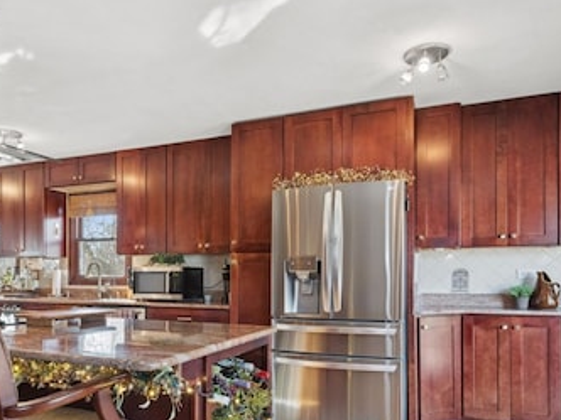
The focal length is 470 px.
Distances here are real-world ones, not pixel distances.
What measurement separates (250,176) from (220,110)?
0.57 m

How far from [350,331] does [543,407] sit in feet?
4.51

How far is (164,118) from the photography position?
393cm

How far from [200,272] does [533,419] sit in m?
2.92

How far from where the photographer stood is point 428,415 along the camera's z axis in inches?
127

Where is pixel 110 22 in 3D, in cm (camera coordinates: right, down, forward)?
(-87, -93, 243)

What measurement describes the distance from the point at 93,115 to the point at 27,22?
57.1 inches

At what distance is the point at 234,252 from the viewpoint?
3.90m

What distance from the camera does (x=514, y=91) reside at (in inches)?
138

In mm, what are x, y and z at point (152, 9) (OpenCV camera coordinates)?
(-619, -947, 2324)

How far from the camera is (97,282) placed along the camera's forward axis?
17.2 ft

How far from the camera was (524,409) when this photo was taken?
3.20 metres

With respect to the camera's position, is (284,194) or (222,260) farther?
(222,260)

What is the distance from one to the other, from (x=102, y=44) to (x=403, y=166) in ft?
6.95

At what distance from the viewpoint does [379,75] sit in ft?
10.4

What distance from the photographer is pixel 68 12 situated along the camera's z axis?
2317 mm

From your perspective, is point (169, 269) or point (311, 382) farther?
point (169, 269)

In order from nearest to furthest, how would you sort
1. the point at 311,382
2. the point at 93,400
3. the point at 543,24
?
the point at 93,400 → the point at 543,24 → the point at 311,382

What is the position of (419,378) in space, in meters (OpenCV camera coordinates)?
(0.95, 1.18, 3.22)

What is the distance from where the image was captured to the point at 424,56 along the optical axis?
285cm

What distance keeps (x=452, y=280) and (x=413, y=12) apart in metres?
2.22

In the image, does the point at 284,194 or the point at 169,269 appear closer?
the point at 284,194

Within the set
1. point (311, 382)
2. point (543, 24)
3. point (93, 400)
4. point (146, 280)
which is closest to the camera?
point (93, 400)
